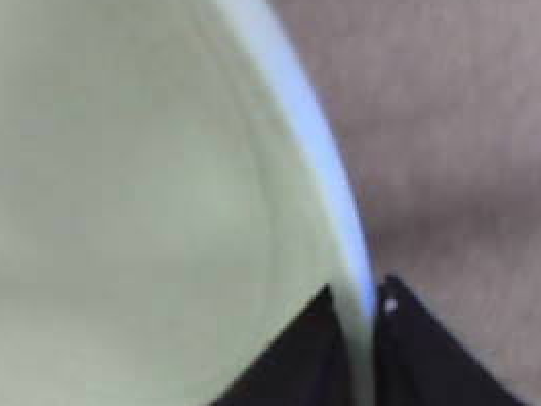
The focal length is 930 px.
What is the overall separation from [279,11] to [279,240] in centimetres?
18.0

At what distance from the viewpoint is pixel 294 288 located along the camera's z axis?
146 millimetres

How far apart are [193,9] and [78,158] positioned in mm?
40

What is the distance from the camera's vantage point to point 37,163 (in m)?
0.16

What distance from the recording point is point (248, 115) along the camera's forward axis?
0.440 feet

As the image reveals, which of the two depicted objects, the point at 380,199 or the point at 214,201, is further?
the point at 380,199

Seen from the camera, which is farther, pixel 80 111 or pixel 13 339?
pixel 13 339

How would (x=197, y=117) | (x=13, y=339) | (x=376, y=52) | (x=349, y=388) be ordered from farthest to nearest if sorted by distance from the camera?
(x=376, y=52) → (x=13, y=339) → (x=197, y=117) → (x=349, y=388)

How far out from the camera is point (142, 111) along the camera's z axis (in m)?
0.14

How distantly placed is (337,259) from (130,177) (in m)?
0.04

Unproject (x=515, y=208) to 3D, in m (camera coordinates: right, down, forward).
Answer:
(0.075, 0.002, 0.283)

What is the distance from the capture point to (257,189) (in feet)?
0.47

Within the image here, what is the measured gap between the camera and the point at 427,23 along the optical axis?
0.29 meters

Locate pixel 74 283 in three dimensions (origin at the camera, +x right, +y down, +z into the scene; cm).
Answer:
(-3.5, 1.4, 17.4)

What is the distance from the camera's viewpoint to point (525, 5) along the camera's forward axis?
0.27 metres

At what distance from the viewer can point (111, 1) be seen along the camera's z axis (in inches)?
5.26

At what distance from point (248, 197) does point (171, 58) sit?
0.02 meters

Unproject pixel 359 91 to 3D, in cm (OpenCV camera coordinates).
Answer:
(2.9, -3.6, 30.0)

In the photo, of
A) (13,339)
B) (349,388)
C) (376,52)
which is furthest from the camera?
(376,52)

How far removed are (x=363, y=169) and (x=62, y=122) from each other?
163 mm

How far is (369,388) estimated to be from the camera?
0.12 meters

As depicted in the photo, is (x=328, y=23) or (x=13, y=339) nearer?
(x=13, y=339)
